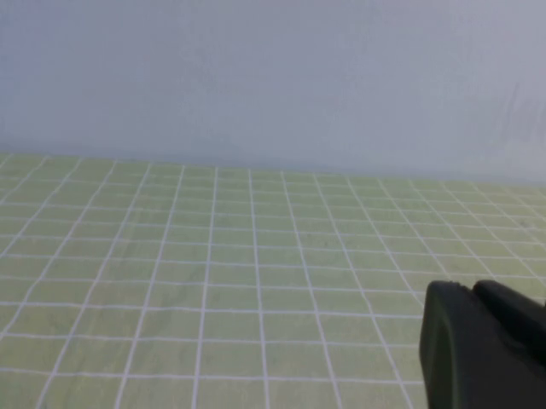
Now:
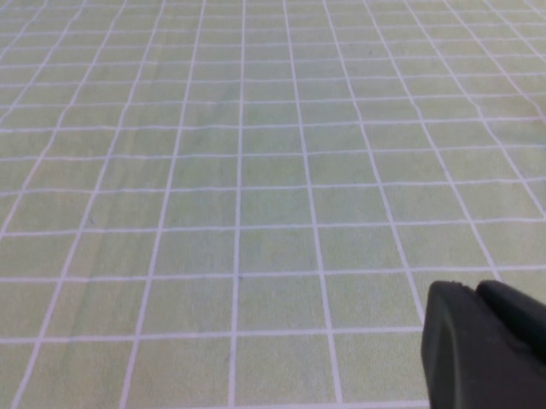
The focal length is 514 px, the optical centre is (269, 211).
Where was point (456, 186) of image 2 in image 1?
[405, 384]
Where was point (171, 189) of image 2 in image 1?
[128, 375]
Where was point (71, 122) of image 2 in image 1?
[37, 297]
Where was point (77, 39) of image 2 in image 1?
[55, 213]
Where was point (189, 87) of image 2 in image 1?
[157, 266]
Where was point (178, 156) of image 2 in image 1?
[139, 338]
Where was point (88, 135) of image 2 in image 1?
[52, 312]
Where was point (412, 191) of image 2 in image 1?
[363, 388]
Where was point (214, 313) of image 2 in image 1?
out of view
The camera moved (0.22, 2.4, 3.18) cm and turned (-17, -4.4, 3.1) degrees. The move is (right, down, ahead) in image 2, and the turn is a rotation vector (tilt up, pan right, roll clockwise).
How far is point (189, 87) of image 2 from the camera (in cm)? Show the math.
Same point in image 1: (157, 266)
Lens distortion: small
Corrected for the turn = (157, 266) rotated by (17, 4.4, -3.1) degrees = (196, 117)
Parallax in y = 117 - 87 = 30 px
Pixels from centre = 117 - 211 = -94 px
Depth = (focal length * move down - pixels from centre * move ahead) / parallax = (514 * 2.4 - (-94) * 3.18) / 30 = (1233.6 - (-298.92)) / 30 = 1532.52 / 30 = 51.1 cm
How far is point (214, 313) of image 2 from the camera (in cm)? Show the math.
Same point in image 1: out of view, so can't triangulate
Depth ≈ 29.8 cm
